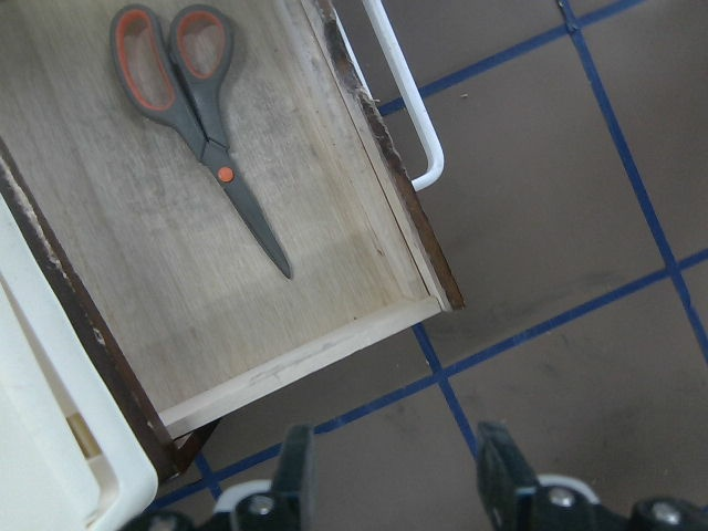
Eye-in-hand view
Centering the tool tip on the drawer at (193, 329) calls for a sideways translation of twelve centimetres to the left.
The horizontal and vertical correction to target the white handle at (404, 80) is two centimetres to the right and sixteen centimetres up.
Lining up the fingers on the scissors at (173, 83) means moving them thirteen centimetres to the left and sixteen centimetres up.
